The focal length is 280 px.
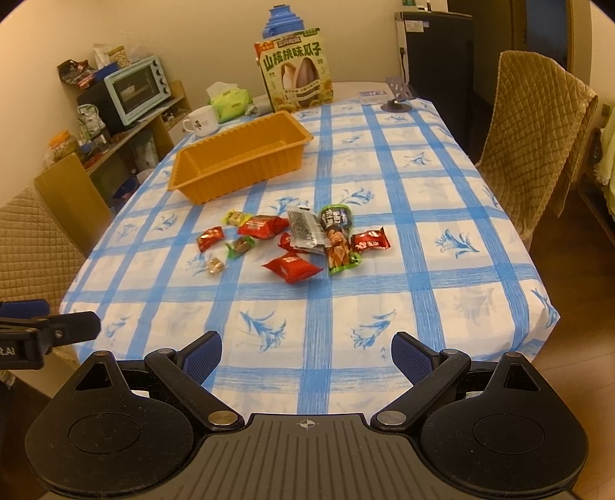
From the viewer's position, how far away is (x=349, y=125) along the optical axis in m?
0.63

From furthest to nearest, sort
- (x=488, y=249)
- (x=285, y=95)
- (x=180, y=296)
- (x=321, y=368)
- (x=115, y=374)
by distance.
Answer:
(x=285, y=95) > (x=180, y=296) > (x=488, y=249) > (x=321, y=368) > (x=115, y=374)

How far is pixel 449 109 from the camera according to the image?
1000mm

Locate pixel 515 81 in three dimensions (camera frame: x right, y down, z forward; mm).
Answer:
(686, -606, 608)

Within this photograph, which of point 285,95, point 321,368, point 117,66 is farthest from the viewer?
point 117,66

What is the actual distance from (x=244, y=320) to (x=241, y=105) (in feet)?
2.66

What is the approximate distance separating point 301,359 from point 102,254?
0.49 meters

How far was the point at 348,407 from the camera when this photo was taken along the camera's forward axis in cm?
23.9

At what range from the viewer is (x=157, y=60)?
1146 mm

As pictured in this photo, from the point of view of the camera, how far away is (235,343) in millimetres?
305

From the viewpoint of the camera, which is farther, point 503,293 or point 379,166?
point 379,166

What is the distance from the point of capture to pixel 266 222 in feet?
1.23

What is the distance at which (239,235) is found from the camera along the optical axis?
426 millimetres

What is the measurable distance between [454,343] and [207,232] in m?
0.36

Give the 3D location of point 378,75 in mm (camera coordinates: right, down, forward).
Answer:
(368, -980, 1211)

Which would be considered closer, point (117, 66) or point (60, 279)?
point (60, 279)

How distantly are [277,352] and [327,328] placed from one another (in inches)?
2.28

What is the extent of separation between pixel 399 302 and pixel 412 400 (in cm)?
25.0

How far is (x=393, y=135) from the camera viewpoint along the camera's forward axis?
1.863 ft

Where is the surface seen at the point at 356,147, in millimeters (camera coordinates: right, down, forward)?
(102, -245, 552)

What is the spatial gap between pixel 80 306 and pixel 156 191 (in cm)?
33.6

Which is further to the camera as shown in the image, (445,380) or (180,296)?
(180,296)

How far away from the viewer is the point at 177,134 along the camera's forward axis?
53.21 inches
